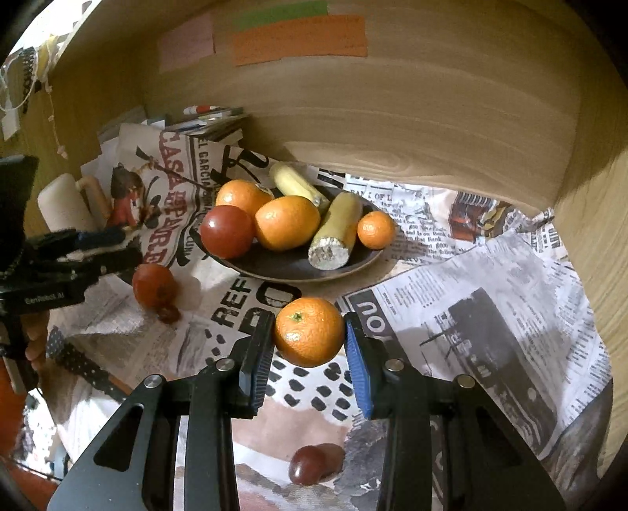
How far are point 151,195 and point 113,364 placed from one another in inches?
10.62

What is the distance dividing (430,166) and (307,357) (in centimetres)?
30.8

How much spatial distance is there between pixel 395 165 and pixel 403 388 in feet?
1.042

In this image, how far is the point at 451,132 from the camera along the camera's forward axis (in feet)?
0.795

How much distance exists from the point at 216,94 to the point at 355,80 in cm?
22.9

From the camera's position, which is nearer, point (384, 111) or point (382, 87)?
point (382, 87)

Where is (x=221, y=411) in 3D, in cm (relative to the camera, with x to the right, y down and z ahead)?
(-2.3, 4.1, 5.3)

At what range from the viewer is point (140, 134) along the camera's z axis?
26.0 centimetres

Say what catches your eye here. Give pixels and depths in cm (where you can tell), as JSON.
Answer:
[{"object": "orange", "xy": [309, 331], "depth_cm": 9.8}, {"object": "small mandarin", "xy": [376, 229], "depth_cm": 21.2}, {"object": "red tomato", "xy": [227, 231], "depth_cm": 19.5}, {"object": "white roll", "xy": [65, 204]}, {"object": "wooden wall", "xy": [393, 110], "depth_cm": 25.8}, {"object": "dark plate", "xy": [345, 263], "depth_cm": 21.9}]

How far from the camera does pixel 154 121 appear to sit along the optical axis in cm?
35.7

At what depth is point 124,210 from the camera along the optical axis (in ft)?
1.028

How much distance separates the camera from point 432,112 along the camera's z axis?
0.236 metres

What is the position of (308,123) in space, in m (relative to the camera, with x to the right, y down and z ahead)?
(0.002, -0.198, 0.313)

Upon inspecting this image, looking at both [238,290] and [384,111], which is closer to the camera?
[238,290]

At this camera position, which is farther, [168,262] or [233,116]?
[233,116]

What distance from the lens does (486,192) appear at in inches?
10.66

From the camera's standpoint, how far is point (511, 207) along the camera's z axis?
0.852ft

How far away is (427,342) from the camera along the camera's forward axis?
0.171m
